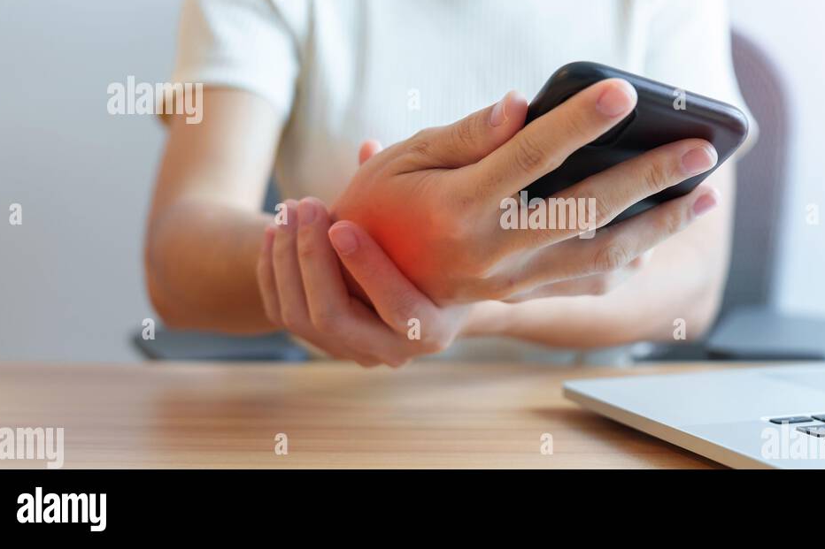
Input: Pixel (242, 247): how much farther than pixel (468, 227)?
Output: 11.8 inches
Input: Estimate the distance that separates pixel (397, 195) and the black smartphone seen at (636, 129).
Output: 6.9 inches
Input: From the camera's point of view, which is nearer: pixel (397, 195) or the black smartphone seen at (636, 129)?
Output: the black smartphone seen at (636, 129)
